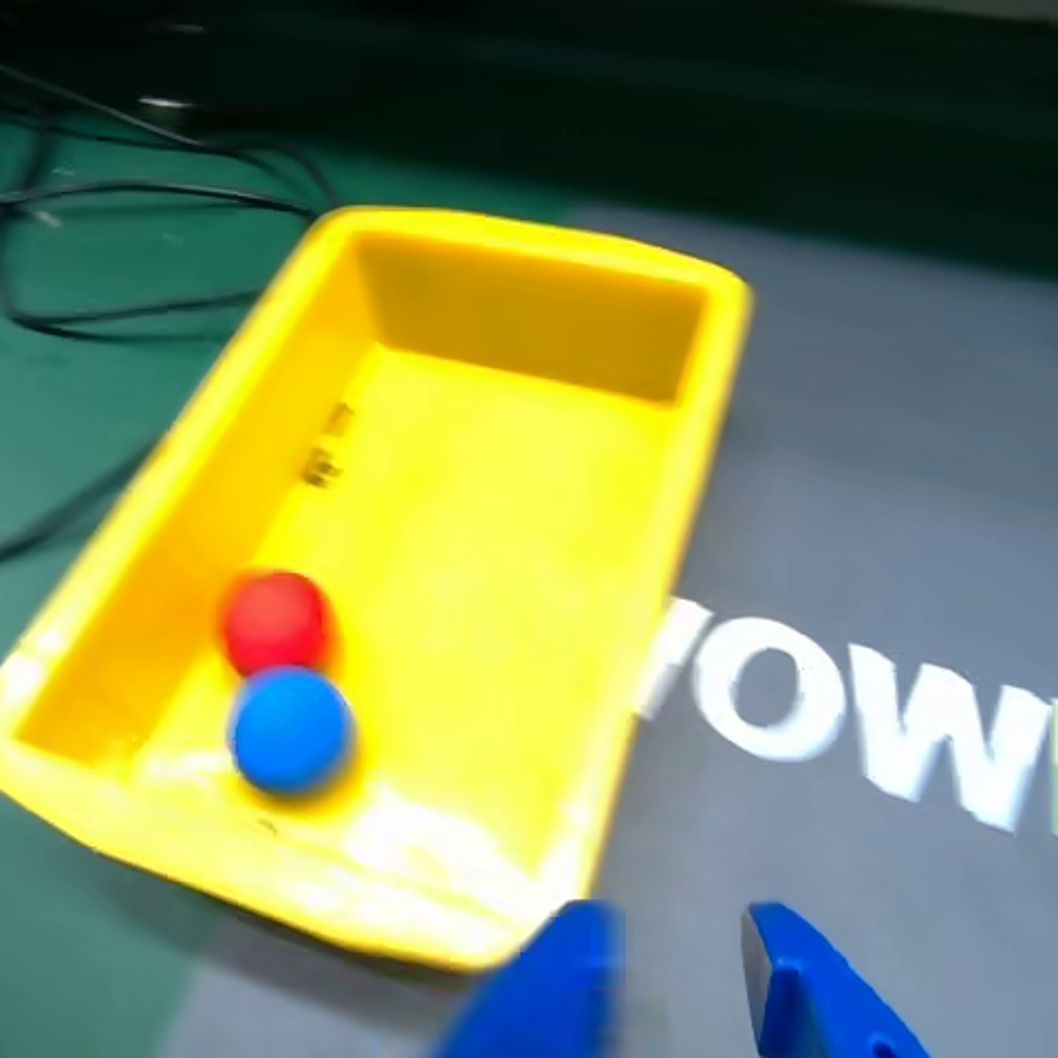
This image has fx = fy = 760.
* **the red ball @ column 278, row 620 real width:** 3 cm
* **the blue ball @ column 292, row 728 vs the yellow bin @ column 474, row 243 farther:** the yellow bin
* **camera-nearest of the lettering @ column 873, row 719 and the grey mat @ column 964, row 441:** the lettering
